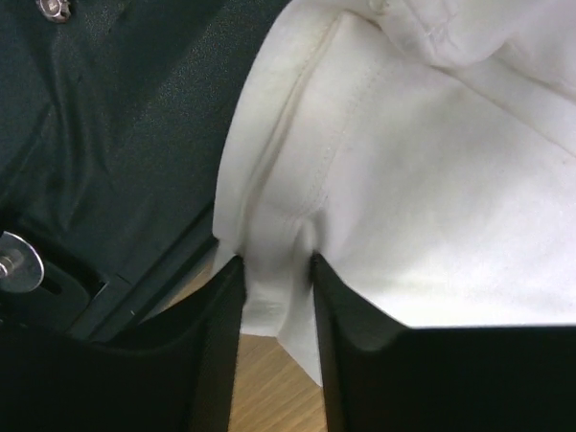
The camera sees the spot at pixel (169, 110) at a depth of 12.6 centimeters.
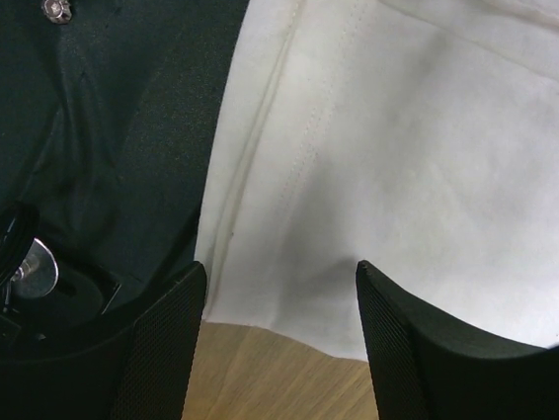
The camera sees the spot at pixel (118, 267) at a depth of 16.5 centimeters.
